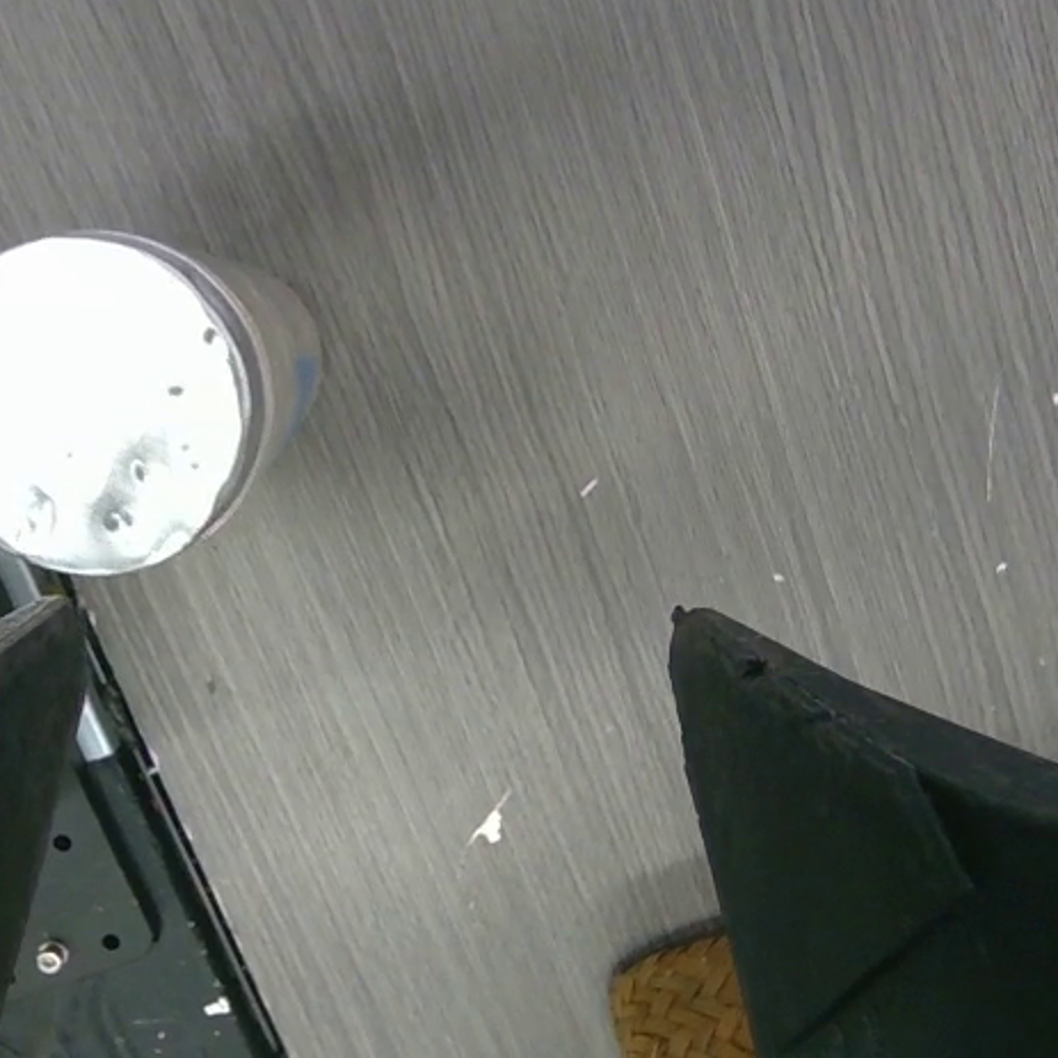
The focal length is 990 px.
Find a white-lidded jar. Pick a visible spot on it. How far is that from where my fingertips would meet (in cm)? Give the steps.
Where the fingertips would meet: pixel (371, 634), depth ~ 14.9 cm
White-lidded jar: pixel (122, 350), depth ~ 15.9 cm
Ahead = object depth - fingertip depth = 15.9 - 14.9 = 1.0 cm
Right of the fingertips ~ -4.0 cm
Down from the fingertips ~ -4.4 cm
Straight-line distance = sqrt(ahead**2 + right**2 + down**2) = sqrt(1.0**2 + (-4.0)**2 + (-4.4)**2) = 6.0 cm
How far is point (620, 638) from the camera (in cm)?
32.5
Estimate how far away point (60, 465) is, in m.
0.16
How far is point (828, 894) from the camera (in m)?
0.10
